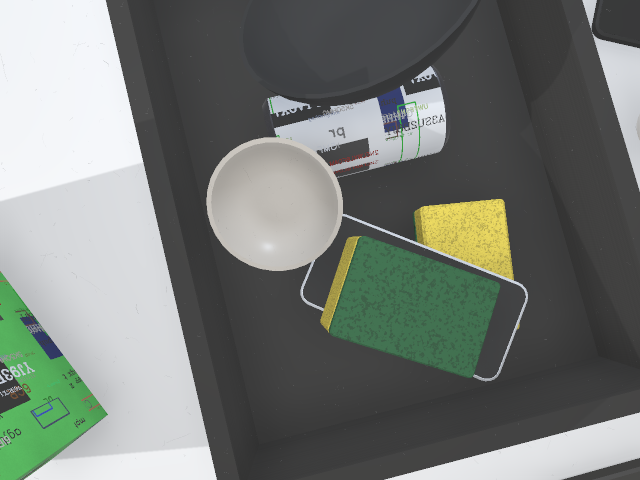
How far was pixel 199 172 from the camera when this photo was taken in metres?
0.346

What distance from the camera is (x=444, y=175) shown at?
0.347 meters

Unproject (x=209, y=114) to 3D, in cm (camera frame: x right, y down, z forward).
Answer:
(-8.9, -10.1, 34.9)

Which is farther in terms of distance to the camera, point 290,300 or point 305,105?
point 290,300

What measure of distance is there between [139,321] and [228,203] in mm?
133

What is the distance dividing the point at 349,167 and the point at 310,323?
0.125m

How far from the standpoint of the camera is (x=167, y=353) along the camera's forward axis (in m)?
0.341

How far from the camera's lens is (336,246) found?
0.319 m

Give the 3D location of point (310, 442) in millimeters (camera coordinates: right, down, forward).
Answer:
(-7, 146, 312)

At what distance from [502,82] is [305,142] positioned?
18.4 centimetres

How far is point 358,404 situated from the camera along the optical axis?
13.21 inches

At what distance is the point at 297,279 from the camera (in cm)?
34.1

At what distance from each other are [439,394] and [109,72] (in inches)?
14.57

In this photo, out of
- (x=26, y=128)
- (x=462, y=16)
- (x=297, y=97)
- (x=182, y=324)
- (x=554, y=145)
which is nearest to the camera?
(x=462, y=16)

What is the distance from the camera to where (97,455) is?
1.101 feet

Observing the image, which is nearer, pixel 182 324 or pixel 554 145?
pixel 182 324

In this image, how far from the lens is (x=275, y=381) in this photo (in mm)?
336
